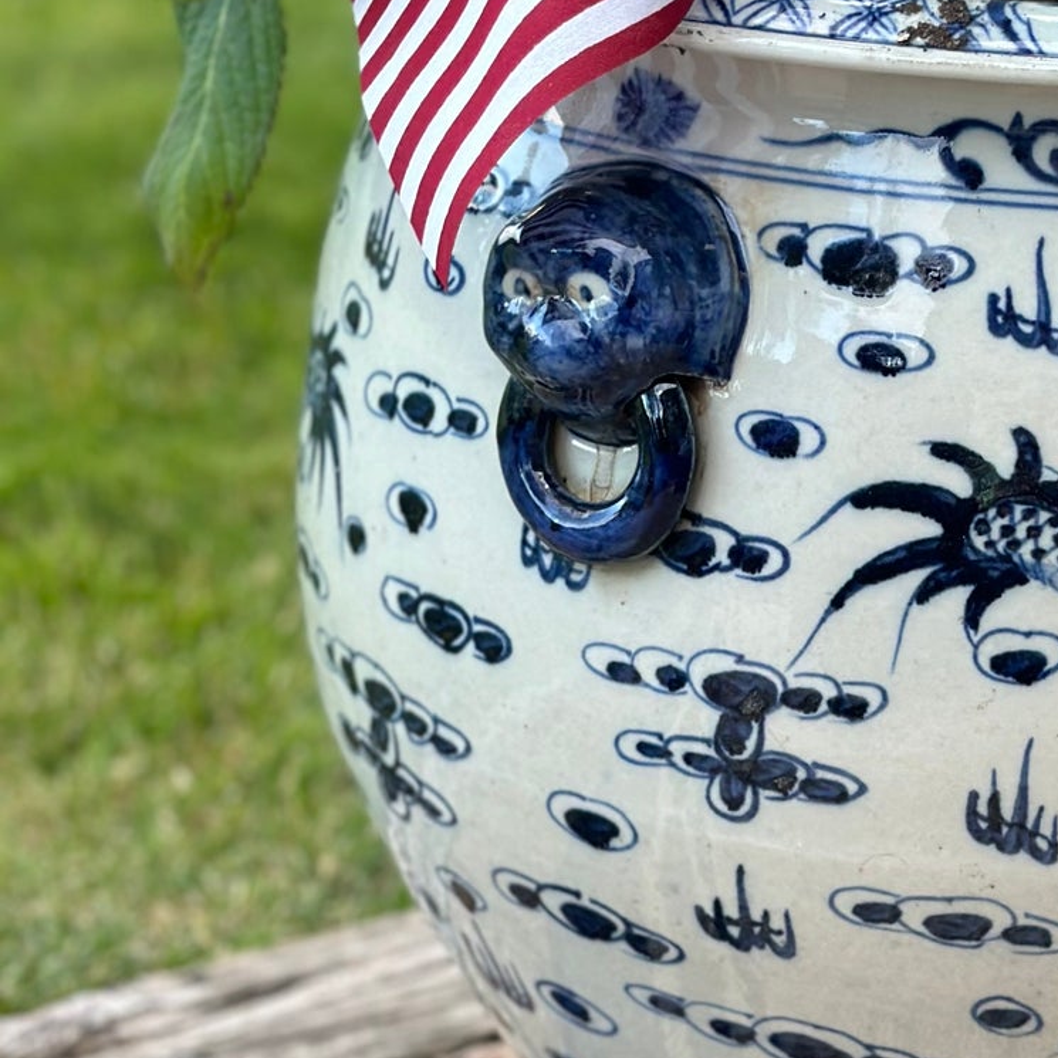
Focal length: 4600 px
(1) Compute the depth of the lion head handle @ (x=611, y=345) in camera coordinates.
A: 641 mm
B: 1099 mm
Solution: B
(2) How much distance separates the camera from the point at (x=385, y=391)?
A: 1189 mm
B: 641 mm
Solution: A
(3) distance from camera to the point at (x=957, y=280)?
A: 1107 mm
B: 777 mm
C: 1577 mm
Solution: A
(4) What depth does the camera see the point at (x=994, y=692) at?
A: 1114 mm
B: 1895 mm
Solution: A
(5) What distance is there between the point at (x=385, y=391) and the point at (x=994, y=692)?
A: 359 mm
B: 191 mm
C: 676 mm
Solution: B
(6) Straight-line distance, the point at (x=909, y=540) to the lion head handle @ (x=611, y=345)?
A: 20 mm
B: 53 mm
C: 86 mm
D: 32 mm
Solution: C
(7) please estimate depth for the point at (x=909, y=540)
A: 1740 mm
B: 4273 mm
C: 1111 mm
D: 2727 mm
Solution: C
